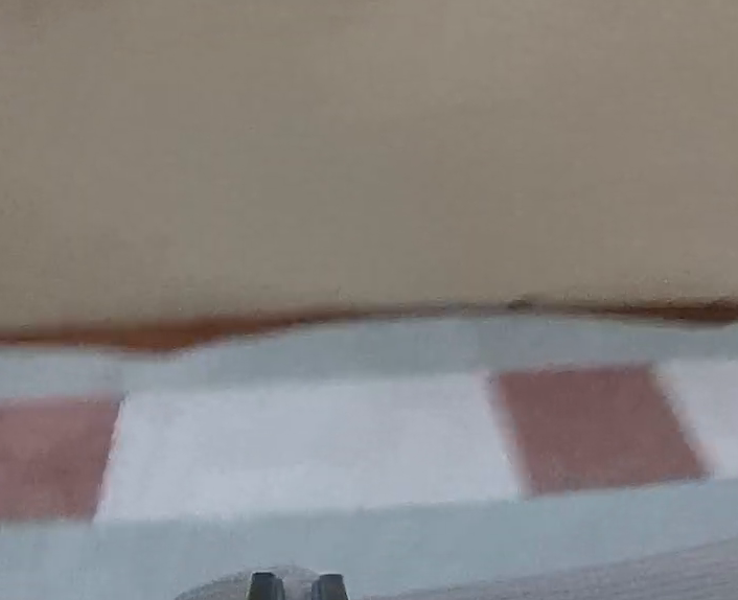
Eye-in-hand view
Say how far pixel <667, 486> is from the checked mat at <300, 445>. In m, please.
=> 0.111 meters.
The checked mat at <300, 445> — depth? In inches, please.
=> 9.1 inches.
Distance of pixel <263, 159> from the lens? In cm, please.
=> 27.4 centimeters.
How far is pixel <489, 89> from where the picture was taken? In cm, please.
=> 26.7 centimeters.
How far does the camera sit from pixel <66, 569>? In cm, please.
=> 18.8 centimeters.
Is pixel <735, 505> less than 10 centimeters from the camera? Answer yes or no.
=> No.
